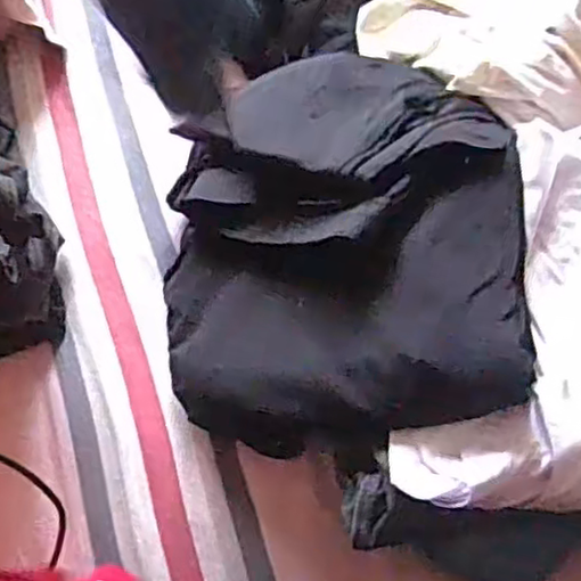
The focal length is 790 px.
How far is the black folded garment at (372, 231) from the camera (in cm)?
59.8
